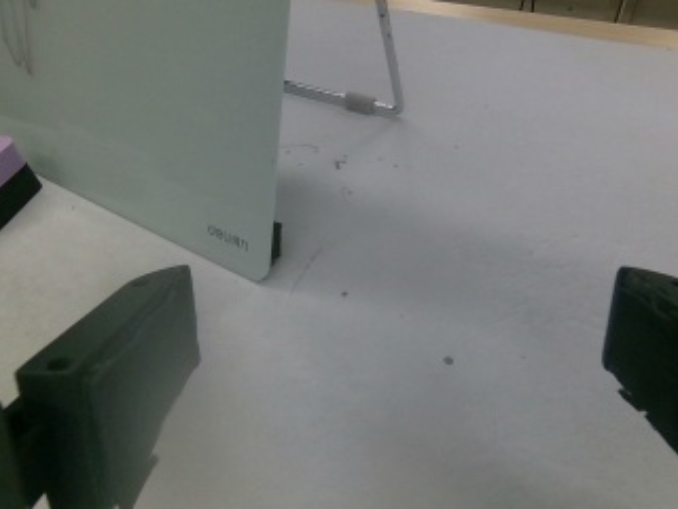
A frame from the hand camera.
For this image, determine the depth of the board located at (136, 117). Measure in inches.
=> 7.6
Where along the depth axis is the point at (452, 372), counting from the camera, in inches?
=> 5.8
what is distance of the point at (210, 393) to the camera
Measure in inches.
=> 5.8
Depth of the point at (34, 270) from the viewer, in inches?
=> 7.8
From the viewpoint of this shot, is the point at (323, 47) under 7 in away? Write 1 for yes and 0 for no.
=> 0
